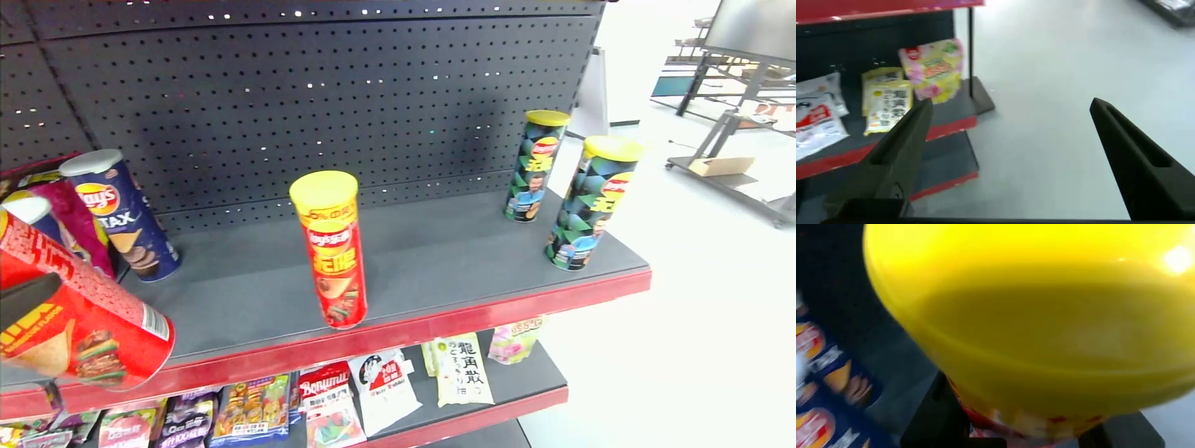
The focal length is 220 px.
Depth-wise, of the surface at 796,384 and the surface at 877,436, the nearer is the surface at 796,384.
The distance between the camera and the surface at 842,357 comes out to 12.5 in.
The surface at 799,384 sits 6.6 in from the camera.
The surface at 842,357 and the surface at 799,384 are 6.6 in apart.
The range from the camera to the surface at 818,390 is 7.1 in.
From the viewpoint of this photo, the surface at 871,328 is 18.4 in away.
